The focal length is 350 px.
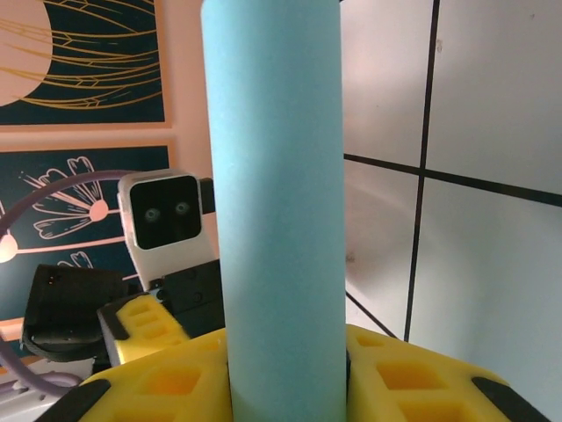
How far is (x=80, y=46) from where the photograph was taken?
56.6 centimetres

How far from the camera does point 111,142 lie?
0.610m

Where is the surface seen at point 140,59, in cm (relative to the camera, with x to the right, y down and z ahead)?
(-24.2, -26.7, 59.3)

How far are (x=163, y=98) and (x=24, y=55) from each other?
8.56 inches

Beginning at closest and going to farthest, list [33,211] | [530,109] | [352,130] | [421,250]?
[530,109] → [421,250] → [352,130] → [33,211]

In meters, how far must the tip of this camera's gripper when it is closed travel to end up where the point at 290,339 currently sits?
0.038

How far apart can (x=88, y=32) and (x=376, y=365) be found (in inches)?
26.94

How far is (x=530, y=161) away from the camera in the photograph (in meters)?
0.118

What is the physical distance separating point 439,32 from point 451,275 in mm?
108

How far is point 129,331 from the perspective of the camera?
0.150 metres

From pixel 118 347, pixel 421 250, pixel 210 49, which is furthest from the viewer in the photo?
pixel 421 250

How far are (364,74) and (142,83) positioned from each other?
0.513m

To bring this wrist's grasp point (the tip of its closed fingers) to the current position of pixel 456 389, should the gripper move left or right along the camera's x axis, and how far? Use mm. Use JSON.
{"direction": "right", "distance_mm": 28}

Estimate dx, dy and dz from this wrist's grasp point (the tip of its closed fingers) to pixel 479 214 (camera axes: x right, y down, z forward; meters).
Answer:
(0.079, -0.035, 0.047)

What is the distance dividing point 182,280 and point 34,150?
1.761ft

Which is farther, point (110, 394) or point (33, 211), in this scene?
point (33, 211)

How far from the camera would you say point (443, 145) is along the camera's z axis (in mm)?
154

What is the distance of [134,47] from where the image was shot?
1.924ft

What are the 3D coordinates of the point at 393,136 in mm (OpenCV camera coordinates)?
(61, -42, 187)

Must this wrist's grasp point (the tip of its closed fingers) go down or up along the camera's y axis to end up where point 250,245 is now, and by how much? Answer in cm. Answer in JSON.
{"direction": "up", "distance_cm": 2.9}

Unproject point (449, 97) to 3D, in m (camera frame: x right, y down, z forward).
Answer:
(0.072, -0.050, 0.148)

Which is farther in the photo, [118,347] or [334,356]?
[118,347]

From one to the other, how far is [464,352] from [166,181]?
179 millimetres

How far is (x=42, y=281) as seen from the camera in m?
0.231

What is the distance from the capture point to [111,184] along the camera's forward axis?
627 millimetres

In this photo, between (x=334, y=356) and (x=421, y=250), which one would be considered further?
(x=421, y=250)

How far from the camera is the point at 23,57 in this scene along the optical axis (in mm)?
549
